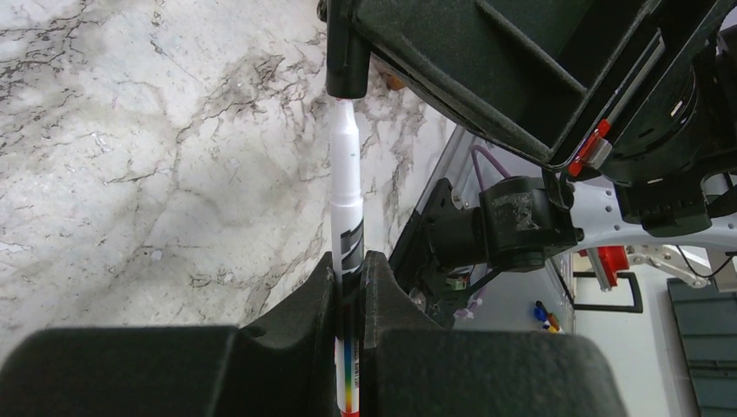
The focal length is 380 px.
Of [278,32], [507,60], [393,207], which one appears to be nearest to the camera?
[507,60]

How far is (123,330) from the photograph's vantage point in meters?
0.034

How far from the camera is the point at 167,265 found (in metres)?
0.212

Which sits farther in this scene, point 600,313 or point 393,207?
point 600,313

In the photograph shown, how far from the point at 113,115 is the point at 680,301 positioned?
104.13 inches

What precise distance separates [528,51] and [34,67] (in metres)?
0.227

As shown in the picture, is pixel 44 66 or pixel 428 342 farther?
pixel 44 66

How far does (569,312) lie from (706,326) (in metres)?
1.725

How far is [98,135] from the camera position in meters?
0.199

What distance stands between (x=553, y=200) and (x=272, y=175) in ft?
0.821

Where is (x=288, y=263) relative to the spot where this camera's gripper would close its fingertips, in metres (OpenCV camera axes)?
(-0.055, 0.019, 0.129)

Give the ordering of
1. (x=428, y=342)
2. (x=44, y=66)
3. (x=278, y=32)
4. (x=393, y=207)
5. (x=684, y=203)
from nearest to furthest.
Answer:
(x=428, y=342), (x=44, y=66), (x=684, y=203), (x=278, y=32), (x=393, y=207)

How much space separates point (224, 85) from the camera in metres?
0.269

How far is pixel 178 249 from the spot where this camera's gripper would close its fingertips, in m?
0.127

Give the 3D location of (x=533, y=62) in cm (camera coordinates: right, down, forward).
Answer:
(4.8, -4.5, 11.1)

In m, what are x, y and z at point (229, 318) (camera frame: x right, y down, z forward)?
(-0.089, 0.066, 0.234)

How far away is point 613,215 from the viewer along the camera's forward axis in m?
0.343

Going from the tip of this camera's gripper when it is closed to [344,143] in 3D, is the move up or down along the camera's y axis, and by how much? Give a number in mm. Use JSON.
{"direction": "up", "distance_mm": 37}

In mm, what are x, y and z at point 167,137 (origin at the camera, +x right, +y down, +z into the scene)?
(-125, -46, 228)

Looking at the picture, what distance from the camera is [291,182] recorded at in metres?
0.299

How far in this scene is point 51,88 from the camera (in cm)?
18.8

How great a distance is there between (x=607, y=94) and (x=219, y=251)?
21.9 cm

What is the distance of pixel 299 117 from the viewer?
321mm

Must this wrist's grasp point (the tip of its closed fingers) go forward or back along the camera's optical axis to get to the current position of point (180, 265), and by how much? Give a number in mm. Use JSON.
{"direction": "forward", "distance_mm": 69}

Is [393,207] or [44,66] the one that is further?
[393,207]

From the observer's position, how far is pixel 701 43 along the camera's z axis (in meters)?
0.120

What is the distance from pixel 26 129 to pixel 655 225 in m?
0.340
